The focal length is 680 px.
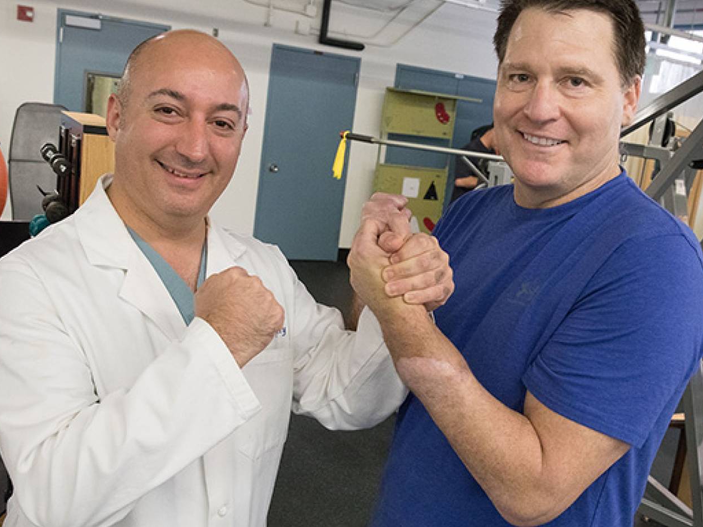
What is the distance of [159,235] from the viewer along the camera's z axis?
4.34 feet

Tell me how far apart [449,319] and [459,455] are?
12.8 inches

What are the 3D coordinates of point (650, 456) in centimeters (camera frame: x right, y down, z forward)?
(47, 31, 108)

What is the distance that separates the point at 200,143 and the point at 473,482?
76 cm

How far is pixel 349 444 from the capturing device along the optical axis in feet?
12.1

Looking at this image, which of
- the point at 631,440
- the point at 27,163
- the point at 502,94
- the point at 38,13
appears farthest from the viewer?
the point at 38,13

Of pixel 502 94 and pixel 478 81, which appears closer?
pixel 502 94

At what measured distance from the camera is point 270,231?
7256 mm

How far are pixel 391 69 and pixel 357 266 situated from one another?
674 centimetres

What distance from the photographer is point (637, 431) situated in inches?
36.6

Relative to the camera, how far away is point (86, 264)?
117cm

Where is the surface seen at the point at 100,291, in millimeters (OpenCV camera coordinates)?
(-423, 47, 1149)

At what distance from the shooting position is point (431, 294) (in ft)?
3.39

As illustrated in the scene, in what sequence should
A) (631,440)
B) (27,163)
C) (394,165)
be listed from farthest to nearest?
(394,165) → (27,163) → (631,440)

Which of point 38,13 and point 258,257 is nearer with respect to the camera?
point 258,257

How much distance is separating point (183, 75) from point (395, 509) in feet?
2.84

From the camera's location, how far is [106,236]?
1216 millimetres

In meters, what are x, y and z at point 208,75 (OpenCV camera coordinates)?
(-0.26, -0.34, 1.23)

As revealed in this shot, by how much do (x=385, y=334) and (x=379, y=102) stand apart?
6719 mm

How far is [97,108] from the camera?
6.09m

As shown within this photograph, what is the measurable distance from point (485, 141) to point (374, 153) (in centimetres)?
235

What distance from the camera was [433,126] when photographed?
7.44 m

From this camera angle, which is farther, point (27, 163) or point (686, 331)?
point (27, 163)
